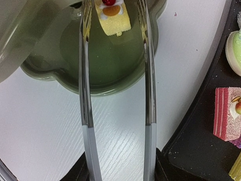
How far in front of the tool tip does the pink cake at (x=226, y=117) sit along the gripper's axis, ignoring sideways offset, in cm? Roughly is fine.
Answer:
3cm
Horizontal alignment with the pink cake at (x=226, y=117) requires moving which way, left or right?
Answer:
right
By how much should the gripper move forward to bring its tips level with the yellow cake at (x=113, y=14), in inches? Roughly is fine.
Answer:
4in
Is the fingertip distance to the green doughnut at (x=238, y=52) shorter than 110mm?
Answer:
no
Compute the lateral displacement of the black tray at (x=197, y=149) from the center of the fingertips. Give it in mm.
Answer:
right 105mm
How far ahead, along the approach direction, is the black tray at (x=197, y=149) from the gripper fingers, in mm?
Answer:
40mm
